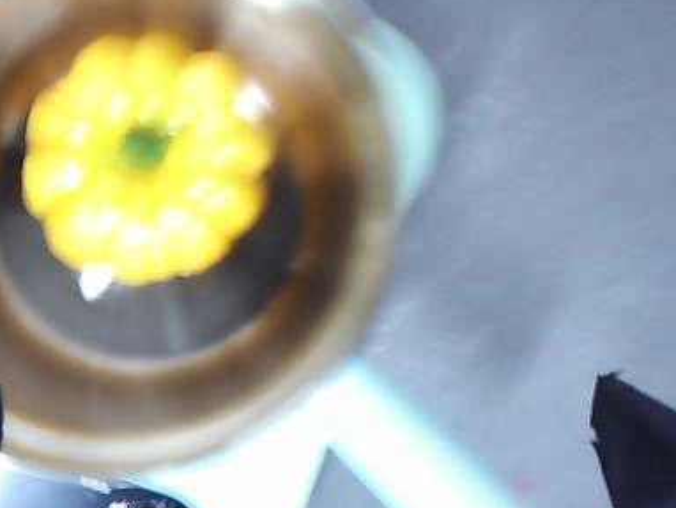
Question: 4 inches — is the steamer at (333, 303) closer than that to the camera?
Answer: no

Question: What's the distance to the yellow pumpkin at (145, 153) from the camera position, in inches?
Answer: Somewhere near 10 inches.

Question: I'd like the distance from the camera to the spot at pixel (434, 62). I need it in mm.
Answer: Estimated at 368 millimeters.

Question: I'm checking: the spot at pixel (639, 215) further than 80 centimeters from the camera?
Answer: no

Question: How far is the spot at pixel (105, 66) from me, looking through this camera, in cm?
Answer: 24 centimeters, roughly.

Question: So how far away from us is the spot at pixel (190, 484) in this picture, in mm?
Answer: I'd say 300 millimeters.

